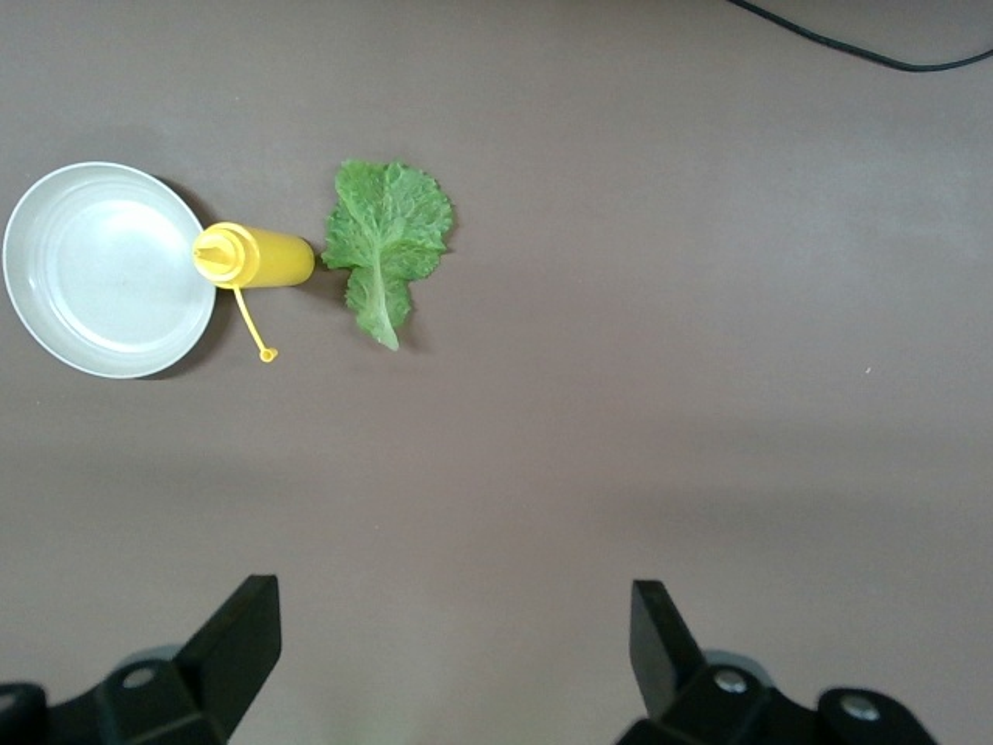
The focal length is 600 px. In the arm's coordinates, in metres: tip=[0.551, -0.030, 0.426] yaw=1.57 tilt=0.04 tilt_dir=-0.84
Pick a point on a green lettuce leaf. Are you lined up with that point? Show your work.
Green lettuce leaf: pixel (391, 218)
Going straight down, the gripper lands at: (497, 374)
Error right in the image ≈ -0.095 m
Error up in the image ≈ 0.148 m
Image right, in the arm's axes = (cos(yaw), sin(yaw)) = (cos(1.57), sin(1.57)) = (0.001, 1.000)
Image up, in the arm's axes = (-sin(yaw), cos(yaw)) = (-1.000, 0.001)
Move = error right · image right + error up · image up = -0.095 · (0.001, 1.000) + 0.148 · (-1.000, 0.001) = (-0.148, -0.095) m
New position = tip + move = (0.551, -0.030) + (-0.148, -0.095) = (0.403, -0.125) m
Distance to move = √((-0.148)² + (-0.095)²) = 0.176 m
Lined up (within 0.02 m)? 0.176 ≥ 0.02, so no
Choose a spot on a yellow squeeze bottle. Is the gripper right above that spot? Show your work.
Yellow squeeze bottle: pixel (236, 256)
Going straight down, the gripper lands at: (497, 374)
Error right in the image ≈ -0.181 m
Error up in the image ≈ 0.107 m
Image right, in the arm's axes = (cos(yaw), sin(yaw)) = (cos(1.57), sin(1.57)) = (0.001, 1.000)
Image up, in the arm's axes = (-sin(yaw), cos(yaw)) = (-1.000, 0.001)
Move = error right · image right + error up · image up = -0.181 · (0.001, 1.000) + 0.107 · (-1.000, 0.001) = (-0.107, -0.181) m
New position = tip + move = (0.551, -0.030) + (-0.107, -0.181) = (0.444, -0.211) m
Distance to move = √((-0.107)² + (-0.181)²) = 0.210 m
Lined up (within 0.02 m)? 0.210 ≥ 0.02, so no
